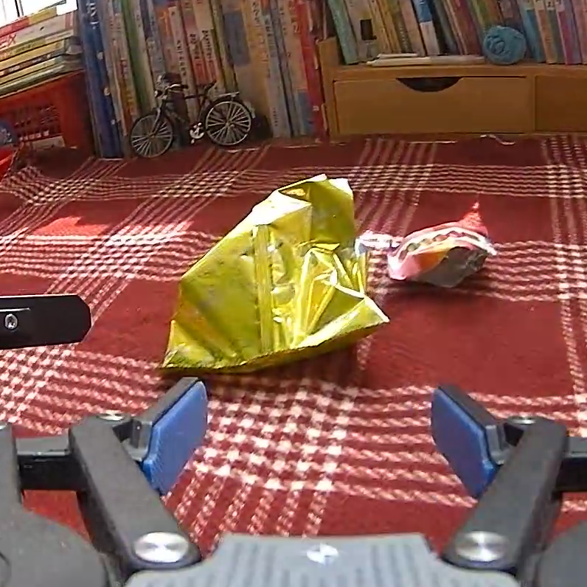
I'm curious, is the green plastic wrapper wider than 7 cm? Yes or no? yes
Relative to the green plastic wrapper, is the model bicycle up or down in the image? up
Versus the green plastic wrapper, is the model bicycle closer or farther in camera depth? farther
